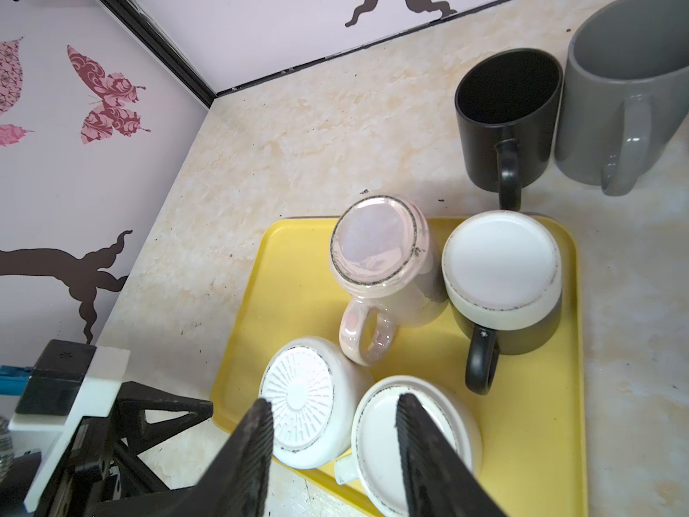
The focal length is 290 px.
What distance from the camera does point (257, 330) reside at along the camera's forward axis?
1.301 feet

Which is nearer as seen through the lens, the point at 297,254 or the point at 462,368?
the point at 462,368

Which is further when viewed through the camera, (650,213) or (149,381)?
(149,381)

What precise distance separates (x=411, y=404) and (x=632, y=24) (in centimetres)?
30.8

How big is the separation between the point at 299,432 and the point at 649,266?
0.305 meters

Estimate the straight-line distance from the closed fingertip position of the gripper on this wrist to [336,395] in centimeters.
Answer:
14.1

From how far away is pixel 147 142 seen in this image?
2.232ft

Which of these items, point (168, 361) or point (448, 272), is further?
point (168, 361)

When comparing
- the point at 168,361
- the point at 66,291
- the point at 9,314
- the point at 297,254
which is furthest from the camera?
the point at 66,291

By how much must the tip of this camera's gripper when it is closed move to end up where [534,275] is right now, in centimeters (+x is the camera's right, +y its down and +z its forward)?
(12.0, -3.7, 8.5)

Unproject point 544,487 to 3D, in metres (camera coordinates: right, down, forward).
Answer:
(0.144, 0.155, 0.223)

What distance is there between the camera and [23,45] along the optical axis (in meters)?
0.491

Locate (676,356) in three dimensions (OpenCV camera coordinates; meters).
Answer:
(0.235, 0.065, 0.219)

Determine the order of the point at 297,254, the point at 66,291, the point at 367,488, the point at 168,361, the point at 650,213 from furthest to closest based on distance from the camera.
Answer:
the point at 66,291 → the point at 168,361 → the point at 297,254 → the point at 650,213 → the point at 367,488

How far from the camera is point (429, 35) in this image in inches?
17.93

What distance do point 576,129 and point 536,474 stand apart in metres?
0.253

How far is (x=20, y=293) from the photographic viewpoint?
52.9cm

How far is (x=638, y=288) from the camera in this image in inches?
9.45

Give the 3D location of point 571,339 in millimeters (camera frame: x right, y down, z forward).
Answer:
(183, 61, 245)

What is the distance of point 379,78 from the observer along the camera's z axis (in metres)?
0.473

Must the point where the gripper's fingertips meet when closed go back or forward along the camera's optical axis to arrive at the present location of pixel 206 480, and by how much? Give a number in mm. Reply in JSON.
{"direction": "back", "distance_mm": 34}

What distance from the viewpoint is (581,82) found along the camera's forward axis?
0.208m

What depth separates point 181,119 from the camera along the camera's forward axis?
74.1cm

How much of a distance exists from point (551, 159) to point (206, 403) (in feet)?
1.373

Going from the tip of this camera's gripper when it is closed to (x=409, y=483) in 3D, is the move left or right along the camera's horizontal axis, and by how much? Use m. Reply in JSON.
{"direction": "right", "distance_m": 0.023}

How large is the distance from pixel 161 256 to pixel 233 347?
0.316 m

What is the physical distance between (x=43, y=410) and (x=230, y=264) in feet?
1.035
